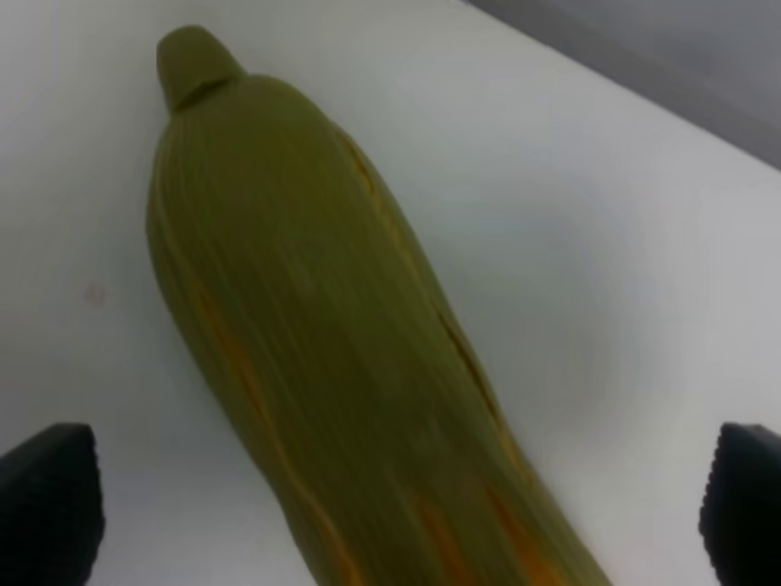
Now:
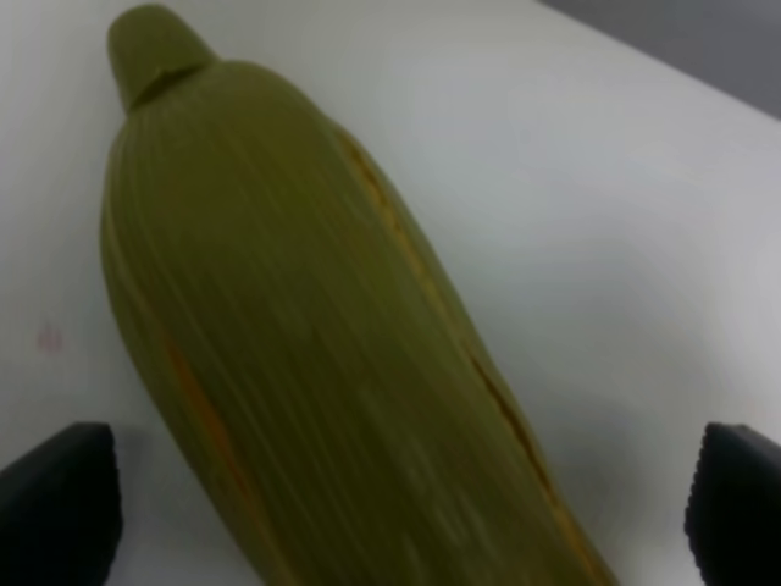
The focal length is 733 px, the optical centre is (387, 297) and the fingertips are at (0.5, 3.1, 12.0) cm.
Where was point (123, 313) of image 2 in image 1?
[167, 275]
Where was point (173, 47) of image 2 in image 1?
[211, 63]
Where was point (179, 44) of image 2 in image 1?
[216, 61]
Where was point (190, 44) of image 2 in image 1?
[224, 61]
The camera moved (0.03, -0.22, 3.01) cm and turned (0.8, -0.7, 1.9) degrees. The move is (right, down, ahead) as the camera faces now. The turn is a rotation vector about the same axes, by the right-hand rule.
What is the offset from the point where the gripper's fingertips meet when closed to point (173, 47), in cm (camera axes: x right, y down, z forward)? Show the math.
Match in image 1: (211, 63)
Lens distortion: small
Without the rotation = (211, 63) rotated by (-0.8, 0.7, -1.9) degrees = (214, 81)
Disparity in x = 214 - 173 = 41 px
Pixels from centre = 214 - 387 = -173 px
Depth = (focal length × move right - pixels from centre × move ahead) / disparity = (733 × 0.03 - (-173) × 3.01) / 41 = (21.99 - (-520.73)) / 41 = 542.72 / 41 = 13.2 cm
Right of the camera = (x - centre x) × depth / focal length = (173 - 387) × 13.2 / 733 = -3.9 cm
Down from the camera = (y - centre y) × depth / focal length = (47 - 297) × 13.2 / 733 = -4.5 cm
Offset = (right, down, depth) - fingertips = (-3.9, -4.5, 13.2) - (0.5, 3.1, 12.0) = (-4.4, -7.6, 1.2) cm
Is that point where the fingertips would close? no
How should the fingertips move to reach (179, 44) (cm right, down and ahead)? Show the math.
Match in image 1: (216, 61)
Lens distortion: small
Without the rotation = (216, 61) rotated by (-0.8, 0.7, -1.9) degrees = (219, 78)
Disparity in x = 219 - 179 = 40 px
Pixels from centre = 219 - 387 = -168 px
Depth = (focal length × move right - pixels from centre × move ahead) / disparity = (733 × 0.03 - (-168) × 3.01) / 40 = (21.99 - (-505.68)) / 40 = 527.67 / 40 = 13.2 cm
Right of the camera = (x - centre x) × depth / focal length = (179 - 387) × 13.2 / 733 = -3.7 cm
Down from the camera = (y - centre y) × depth / focal length = (44 - 297) × 13.2 / 733 = -4.6 cm
Offset = (right, down, depth) - fingertips = (-3.7, -4.6, 13.2) - (0.5, 3.1, 12.0) = (-4.2, -7.7, 1.2) cm
Is that point where the fingertips would close? no
